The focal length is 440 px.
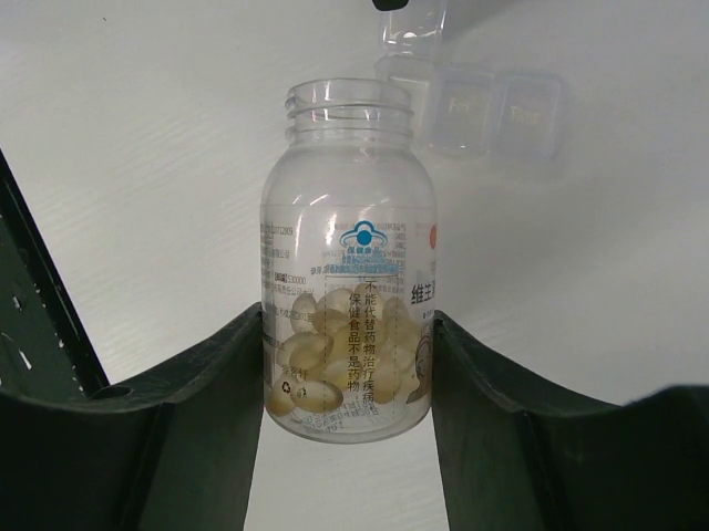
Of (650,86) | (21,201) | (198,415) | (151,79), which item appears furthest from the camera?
(21,201)

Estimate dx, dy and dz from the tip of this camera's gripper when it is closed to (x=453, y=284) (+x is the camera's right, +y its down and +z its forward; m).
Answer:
(0.054, -0.008, 0.078)

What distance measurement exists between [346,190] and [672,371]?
0.676 feet

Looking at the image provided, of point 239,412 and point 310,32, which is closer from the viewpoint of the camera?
point 239,412

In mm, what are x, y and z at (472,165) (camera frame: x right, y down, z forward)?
(59, -51, 219)

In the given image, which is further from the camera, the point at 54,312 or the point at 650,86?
the point at 54,312

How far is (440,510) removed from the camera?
0.242m

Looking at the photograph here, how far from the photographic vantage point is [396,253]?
0.106 m

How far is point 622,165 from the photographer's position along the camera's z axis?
208 mm

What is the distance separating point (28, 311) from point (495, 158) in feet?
0.972

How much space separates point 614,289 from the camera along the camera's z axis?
0.703ft

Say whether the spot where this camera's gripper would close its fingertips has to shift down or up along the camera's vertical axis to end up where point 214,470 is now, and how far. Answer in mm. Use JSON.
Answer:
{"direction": "down", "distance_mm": 25}

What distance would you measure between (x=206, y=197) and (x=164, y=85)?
0.220 ft

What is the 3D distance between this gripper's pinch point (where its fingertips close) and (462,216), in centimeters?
10.3

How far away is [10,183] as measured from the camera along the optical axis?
269 mm

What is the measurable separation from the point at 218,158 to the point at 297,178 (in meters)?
0.151

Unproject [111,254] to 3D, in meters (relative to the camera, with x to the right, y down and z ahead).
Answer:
(-0.148, -0.006, 0.259)

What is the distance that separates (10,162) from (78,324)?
108 millimetres

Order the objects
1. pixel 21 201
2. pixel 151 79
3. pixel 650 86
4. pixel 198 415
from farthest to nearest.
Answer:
pixel 21 201 → pixel 151 79 → pixel 650 86 → pixel 198 415

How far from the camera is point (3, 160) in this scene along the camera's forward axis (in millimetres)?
267

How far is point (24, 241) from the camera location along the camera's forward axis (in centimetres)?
27.1

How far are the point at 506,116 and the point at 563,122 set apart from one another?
27 mm

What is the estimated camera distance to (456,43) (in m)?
0.214

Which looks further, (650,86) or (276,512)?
(276,512)

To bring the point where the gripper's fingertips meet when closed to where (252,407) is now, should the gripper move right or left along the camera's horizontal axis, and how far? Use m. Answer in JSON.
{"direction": "left", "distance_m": 0.026}

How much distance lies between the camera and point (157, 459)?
6.6 centimetres

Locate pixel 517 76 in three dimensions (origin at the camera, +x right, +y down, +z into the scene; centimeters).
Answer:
(7.9, -9.3, 21.1)
